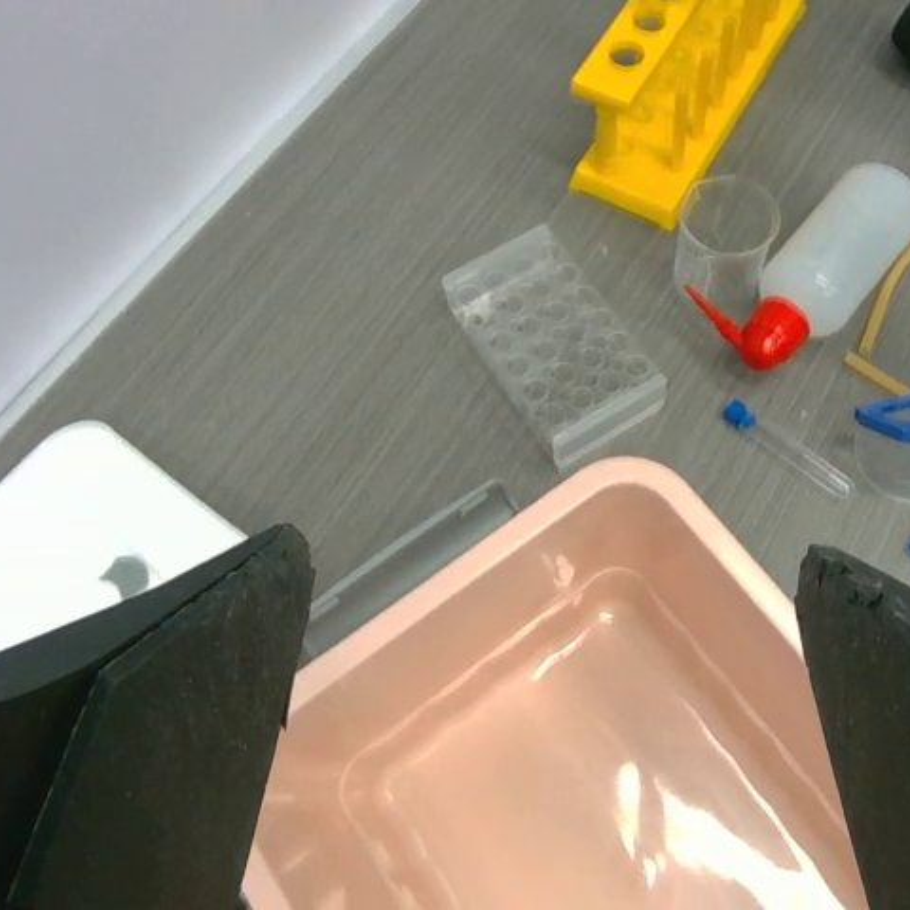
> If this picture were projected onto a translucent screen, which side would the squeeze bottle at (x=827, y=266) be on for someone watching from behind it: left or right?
left
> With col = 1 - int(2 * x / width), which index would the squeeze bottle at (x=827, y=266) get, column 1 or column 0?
column 0
